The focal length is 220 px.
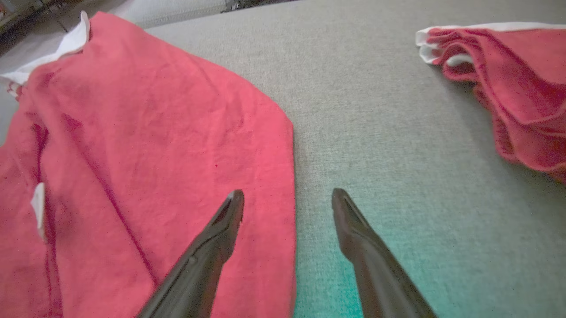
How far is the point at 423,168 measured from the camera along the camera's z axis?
127 mm

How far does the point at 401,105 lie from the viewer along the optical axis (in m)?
0.154

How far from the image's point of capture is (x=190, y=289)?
6.1 cm

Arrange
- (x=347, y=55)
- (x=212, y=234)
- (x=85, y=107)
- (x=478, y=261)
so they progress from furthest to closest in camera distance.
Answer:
1. (x=347, y=55)
2. (x=85, y=107)
3. (x=478, y=261)
4. (x=212, y=234)

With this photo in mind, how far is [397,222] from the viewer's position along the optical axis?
0.115 meters

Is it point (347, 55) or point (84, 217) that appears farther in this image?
point (347, 55)

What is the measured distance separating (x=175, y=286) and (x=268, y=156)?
3.22 inches

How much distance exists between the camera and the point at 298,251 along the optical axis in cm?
11.2

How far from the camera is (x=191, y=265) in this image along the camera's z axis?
0.222 ft

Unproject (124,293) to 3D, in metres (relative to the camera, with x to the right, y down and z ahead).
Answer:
(-0.075, 0.063, 0.101)

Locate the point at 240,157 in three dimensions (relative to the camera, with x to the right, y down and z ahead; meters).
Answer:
(-0.025, 0.000, 0.133)

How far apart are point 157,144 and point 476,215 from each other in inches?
7.38

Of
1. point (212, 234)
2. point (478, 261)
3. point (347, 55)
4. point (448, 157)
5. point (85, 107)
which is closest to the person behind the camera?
point (212, 234)

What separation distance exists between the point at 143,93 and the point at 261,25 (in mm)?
163

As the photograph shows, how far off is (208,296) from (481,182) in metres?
0.148

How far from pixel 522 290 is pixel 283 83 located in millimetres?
185

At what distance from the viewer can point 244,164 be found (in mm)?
130

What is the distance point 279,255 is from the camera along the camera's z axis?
105mm

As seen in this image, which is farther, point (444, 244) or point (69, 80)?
point (69, 80)

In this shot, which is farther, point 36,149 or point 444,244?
point 36,149

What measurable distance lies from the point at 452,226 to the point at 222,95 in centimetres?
15.9

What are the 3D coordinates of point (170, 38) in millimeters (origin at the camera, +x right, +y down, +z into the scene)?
(-133, -143, 257)

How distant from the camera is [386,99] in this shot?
159 millimetres
